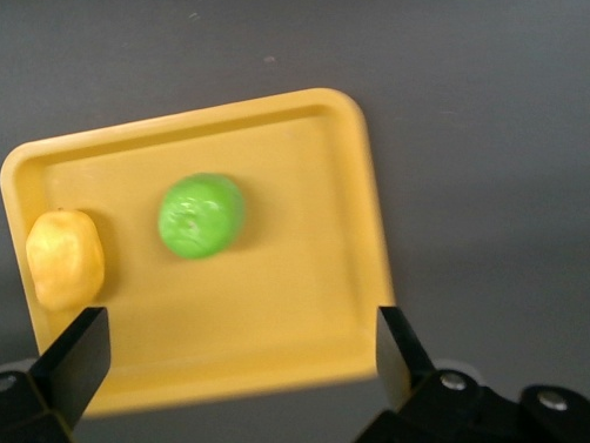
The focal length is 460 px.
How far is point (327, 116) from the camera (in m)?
0.413
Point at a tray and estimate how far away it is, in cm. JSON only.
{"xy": [275, 313], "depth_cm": 44.2}
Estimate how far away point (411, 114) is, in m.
0.424
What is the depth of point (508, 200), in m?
0.429
